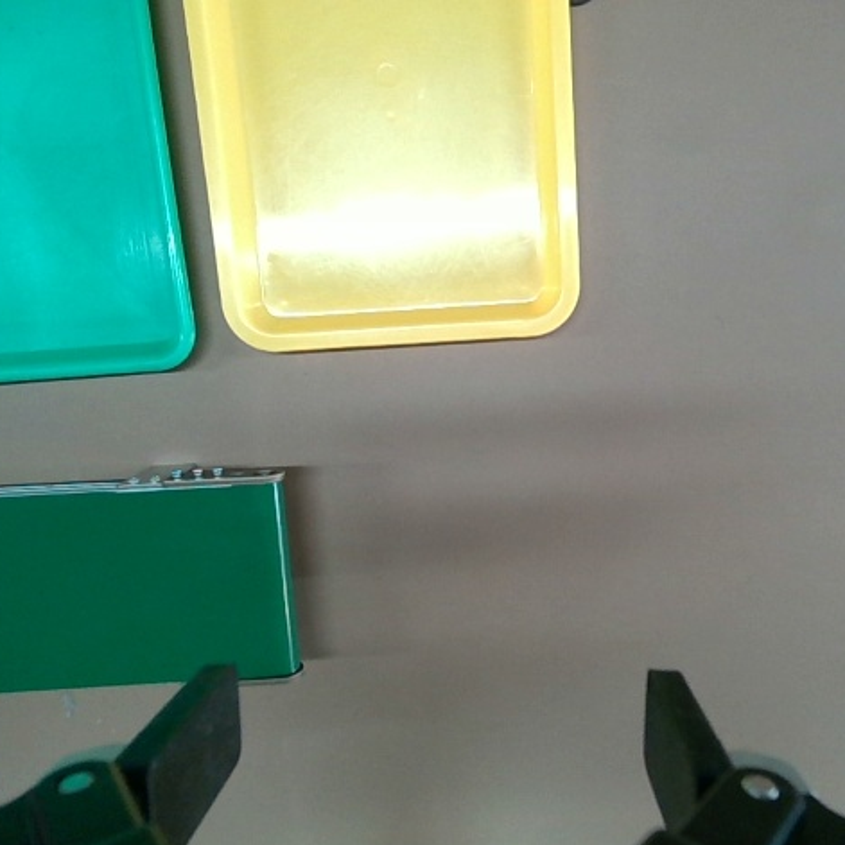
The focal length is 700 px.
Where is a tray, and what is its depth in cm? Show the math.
Location: (388, 142)
Opposite edges: (207, 176), (573, 164)
Span in the image = √((573 − 207)² + (176 − 164)²) = 366 px
Physical span ≈ 26.3 cm
Depth = focal length × physical span ÷ span in the image = 700 × 26.3 ÷ 366 = 50.3 cm
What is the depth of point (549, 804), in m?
0.624
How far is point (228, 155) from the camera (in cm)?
49.8
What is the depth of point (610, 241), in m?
0.537
